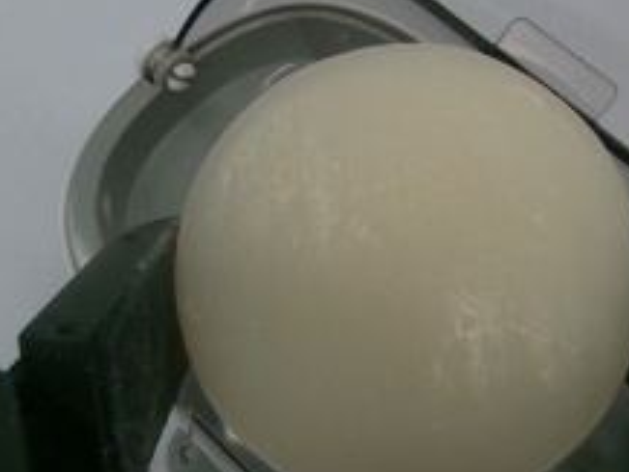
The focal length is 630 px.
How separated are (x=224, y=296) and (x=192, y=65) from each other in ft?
0.212

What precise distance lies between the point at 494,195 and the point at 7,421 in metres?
0.057

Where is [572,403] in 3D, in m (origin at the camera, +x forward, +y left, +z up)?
(0.075, -0.031, -0.020)

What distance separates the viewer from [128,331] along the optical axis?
0.241ft

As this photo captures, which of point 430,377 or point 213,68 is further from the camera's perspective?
point 213,68

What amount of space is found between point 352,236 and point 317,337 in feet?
0.043

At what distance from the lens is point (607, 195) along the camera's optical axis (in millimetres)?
78

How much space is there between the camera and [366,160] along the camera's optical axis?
0.077 metres

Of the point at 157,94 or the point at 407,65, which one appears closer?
the point at 407,65

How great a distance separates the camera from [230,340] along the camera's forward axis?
82 millimetres

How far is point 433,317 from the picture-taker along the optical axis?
0.241ft

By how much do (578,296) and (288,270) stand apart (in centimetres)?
3.5

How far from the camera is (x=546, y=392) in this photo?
74 millimetres

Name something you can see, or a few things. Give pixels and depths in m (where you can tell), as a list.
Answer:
- cream-white ball [404,276]: 0.074 m
- clear oval container [157,140]

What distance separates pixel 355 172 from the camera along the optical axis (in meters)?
0.077

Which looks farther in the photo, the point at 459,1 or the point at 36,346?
the point at 459,1

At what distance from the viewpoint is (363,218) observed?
0.248ft

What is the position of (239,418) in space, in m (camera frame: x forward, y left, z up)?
(0.082, 0.010, -0.024)
